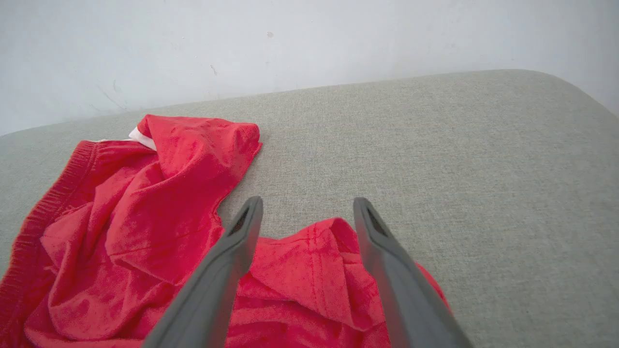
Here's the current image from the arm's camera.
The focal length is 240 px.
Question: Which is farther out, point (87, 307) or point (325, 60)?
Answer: Between point (87, 307) and point (325, 60), the one lying at greater depth is point (325, 60).

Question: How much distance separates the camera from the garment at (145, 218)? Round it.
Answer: By my estimate, the garment at (145, 218) is 16cm from the camera.

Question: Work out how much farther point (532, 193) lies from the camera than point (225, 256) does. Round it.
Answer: The offset in depth of point (532, 193) relative to point (225, 256) is 10cm.

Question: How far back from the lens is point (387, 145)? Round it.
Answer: Measured from the camera, point (387, 145) is 23cm away.

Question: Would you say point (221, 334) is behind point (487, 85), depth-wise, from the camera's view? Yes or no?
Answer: no

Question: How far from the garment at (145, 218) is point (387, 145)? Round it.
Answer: As the crow flies, point (387, 145) to the garment at (145, 218) is 21cm.

